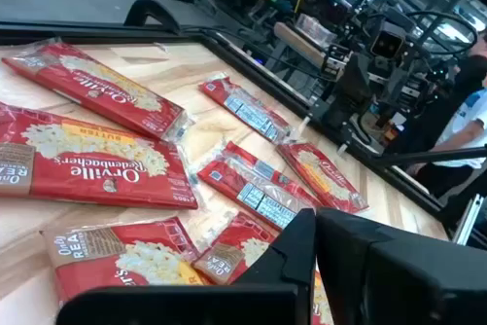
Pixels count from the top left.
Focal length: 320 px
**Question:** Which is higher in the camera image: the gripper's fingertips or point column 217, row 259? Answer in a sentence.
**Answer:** The gripper's fingertips are higher in the camera image.

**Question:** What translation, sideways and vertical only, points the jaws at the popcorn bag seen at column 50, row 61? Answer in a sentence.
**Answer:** Slide 28.5 centimetres left and 4.7 centimetres up.

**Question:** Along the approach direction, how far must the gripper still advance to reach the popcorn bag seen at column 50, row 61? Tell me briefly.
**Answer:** About 28.6 centimetres.

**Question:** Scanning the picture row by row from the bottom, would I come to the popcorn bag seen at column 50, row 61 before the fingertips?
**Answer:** No.

